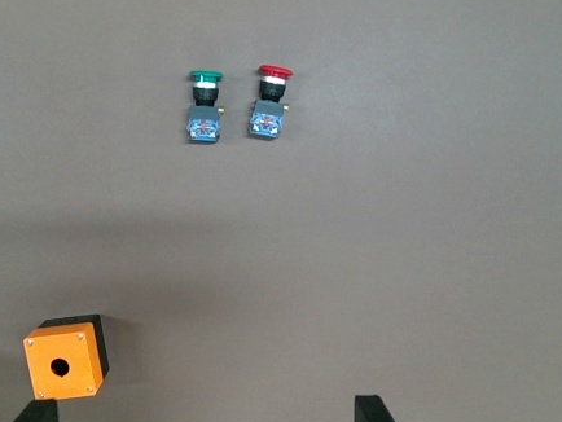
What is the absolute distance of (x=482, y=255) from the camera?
0.633 meters

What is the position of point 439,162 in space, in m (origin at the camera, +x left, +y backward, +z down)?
(-0.187, -0.613, -0.057)

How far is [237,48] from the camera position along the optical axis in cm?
57.7

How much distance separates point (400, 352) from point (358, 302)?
3.46 inches

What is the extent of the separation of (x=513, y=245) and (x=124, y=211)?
47.5 cm

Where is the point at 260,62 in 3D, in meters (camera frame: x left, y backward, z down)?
(0.024, -0.581, -0.171)

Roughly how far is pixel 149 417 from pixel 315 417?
8.49 inches

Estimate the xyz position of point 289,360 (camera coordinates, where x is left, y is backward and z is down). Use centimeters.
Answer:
(-1.0, -63.5, 19.0)

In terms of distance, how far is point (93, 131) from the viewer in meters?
0.577

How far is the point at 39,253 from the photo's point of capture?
0.591m

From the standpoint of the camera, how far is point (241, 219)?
23.81 inches

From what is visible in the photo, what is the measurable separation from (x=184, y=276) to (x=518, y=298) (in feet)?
1.367

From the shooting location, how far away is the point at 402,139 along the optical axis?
60.6 cm

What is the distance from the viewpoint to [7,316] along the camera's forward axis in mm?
599

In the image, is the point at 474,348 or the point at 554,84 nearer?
the point at 554,84

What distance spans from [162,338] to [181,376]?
0.056m

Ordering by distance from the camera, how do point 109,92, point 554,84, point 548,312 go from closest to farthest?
1. point 109,92
2. point 554,84
3. point 548,312

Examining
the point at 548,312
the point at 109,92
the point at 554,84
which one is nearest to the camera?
the point at 109,92

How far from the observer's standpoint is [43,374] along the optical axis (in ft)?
1.797

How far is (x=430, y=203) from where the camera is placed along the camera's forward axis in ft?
2.032

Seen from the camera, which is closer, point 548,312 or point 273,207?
point 273,207

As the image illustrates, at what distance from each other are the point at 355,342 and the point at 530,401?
24.5 cm

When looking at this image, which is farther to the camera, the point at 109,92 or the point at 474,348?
the point at 474,348
